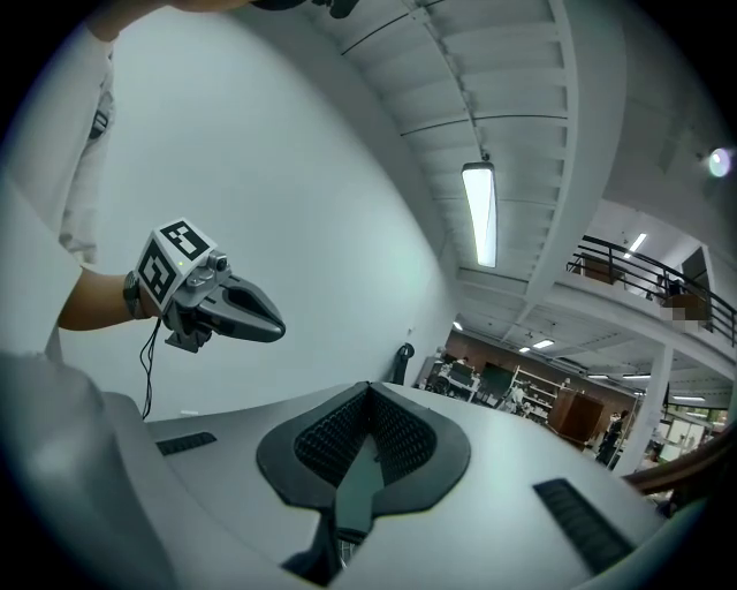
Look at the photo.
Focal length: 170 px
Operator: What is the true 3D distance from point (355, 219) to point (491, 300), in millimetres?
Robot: 3530
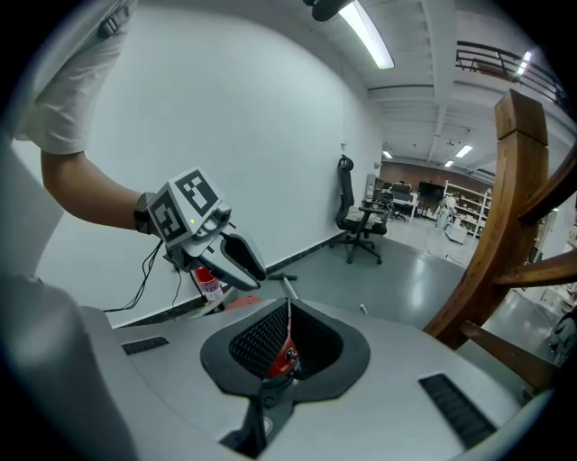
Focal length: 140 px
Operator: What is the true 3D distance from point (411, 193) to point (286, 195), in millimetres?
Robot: 4941
